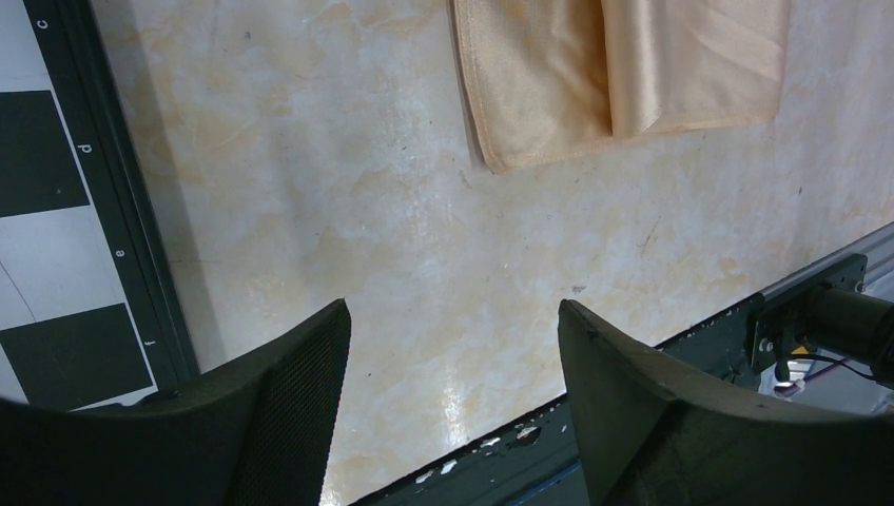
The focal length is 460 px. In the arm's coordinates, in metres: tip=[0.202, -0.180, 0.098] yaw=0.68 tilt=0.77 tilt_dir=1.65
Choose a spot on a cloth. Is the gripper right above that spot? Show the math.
Cloth: pixel (594, 74)
Where the gripper would land: (369, 252)
Gap right in the image: about 0.133 m
Gap up in the image: about 0.089 m
Image right, in the arm's axes = (cos(yaw), sin(yaw)) = (cos(0.68), sin(0.68)) = (0.778, 0.629)
Image up, in the arm's axes = (-sin(yaw), cos(yaw)) = (-0.629, 0.778)
Move = gap right * image right + gap up * image up = 0.133 * (0.778, 0.629) + 0.089 * (-0.629, 0.778) = (0.047, 0.153) m
Goal = tip + move = (0.202, -0.180) + (0.047, 0.153) = (0.249, -0.027) m
Distance to move = sqrt(0.047^2 + 0.153^2) = 0.160 m
Lined up (within 0.02 m)? 0.160 >= 0.02, so no
